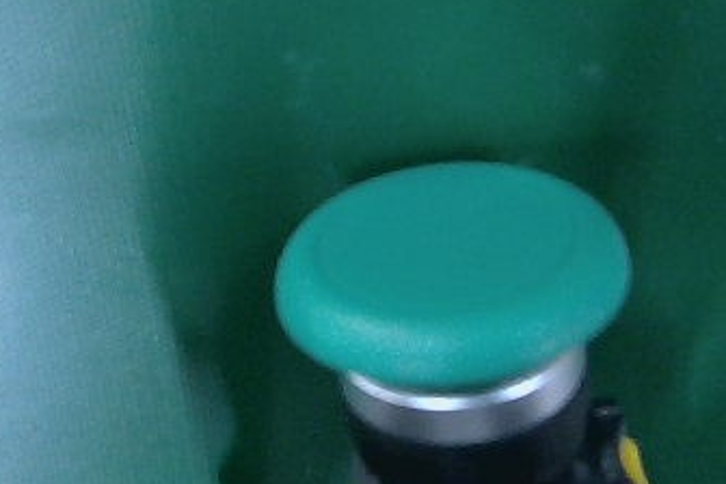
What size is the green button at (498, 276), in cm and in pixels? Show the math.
Physical size ≈ 4.0 cm
Opposite edges: (277, 276), (629, 276)
Size in the image = 629 - 277 = 352 px
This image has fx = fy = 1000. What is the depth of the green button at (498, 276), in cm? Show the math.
Distance = focal length * physical size / size in the image = 1000 * 4.0 / 352 = 11.4 cm
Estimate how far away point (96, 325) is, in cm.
13.6
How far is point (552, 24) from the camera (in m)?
0.119
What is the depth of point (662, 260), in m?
0.132
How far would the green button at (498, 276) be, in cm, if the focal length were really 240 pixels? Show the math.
Distance = focal length * physical size / size in the image = 240 * 4.0 / 352 = 2.7 cm
